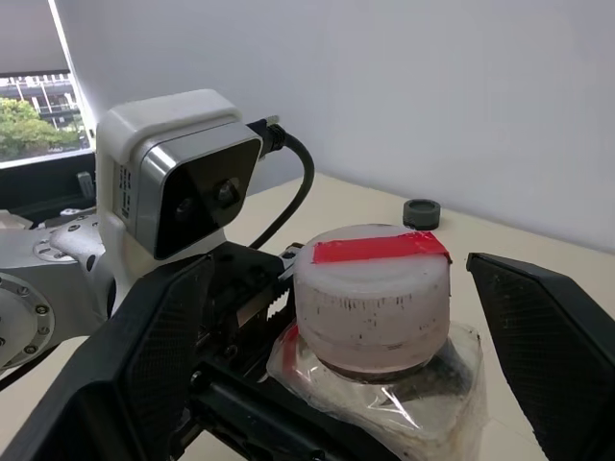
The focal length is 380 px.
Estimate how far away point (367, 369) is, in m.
0.090
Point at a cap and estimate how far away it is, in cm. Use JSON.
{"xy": [373, 289], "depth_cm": 8.2}
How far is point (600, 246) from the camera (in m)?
0.499
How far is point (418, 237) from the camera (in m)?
0.097
